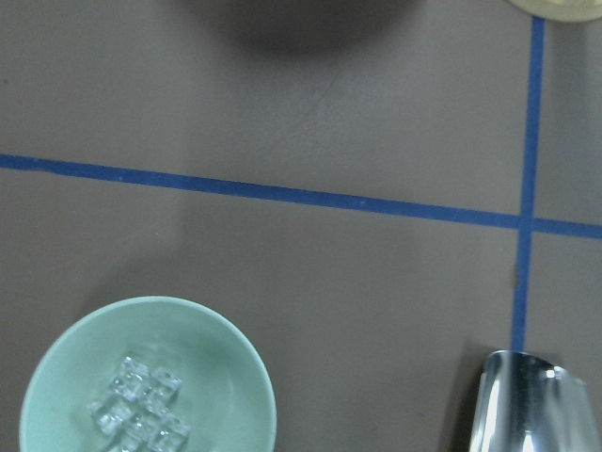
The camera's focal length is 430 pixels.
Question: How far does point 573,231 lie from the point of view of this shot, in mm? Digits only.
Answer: 314

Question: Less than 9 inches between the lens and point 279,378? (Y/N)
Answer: N

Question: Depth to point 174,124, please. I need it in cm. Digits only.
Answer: 30.9

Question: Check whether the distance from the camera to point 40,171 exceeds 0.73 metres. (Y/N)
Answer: N

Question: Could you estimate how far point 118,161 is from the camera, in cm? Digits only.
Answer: 30.5

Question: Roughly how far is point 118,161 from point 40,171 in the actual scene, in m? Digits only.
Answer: 0.053

